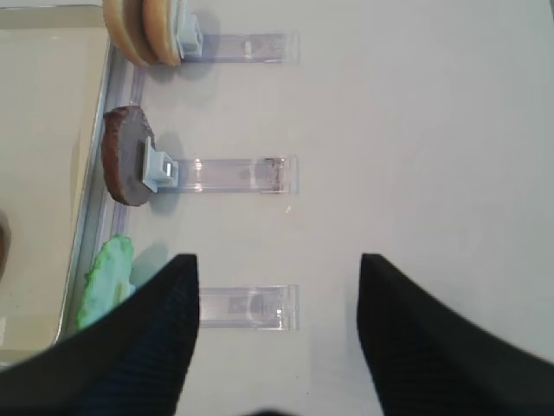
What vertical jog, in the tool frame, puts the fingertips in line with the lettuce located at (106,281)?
108 millimetres down
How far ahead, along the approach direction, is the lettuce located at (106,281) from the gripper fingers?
about 167 millimetres
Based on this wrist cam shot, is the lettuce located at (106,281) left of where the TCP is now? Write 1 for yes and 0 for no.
1
